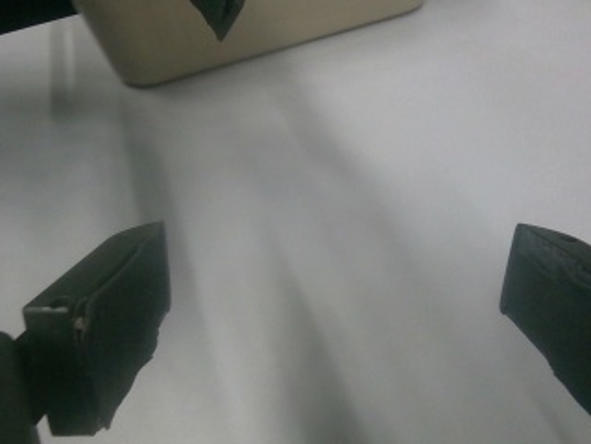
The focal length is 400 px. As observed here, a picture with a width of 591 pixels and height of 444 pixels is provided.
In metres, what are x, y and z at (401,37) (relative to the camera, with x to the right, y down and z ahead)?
(0.077, -0.134, 0.292)

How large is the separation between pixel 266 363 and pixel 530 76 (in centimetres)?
23.8

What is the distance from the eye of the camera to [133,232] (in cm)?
8.4

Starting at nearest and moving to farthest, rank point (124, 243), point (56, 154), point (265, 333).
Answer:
point (124, 243) → point (265, 333) → point (56, 154)

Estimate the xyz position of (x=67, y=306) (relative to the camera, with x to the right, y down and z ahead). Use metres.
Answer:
(-0.034, 0.013, 0.060)

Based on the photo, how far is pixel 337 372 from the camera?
0.521 ft

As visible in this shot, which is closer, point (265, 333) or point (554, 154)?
point (265, 333)

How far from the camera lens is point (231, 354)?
0.548 feet

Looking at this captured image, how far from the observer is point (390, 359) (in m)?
0.16

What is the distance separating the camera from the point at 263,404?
0.507ft

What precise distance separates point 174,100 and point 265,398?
20.3 centimetres

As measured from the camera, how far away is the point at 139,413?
6.16 inches

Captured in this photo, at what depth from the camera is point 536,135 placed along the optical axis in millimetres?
224

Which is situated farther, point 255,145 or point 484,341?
point 255,145

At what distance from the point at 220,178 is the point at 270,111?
6.0 centimetres

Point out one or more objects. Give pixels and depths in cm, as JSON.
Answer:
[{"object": "bin", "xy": [292, 24], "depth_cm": 28.0}]

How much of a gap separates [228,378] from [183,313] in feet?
0.12

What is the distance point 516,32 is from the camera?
28.4cm
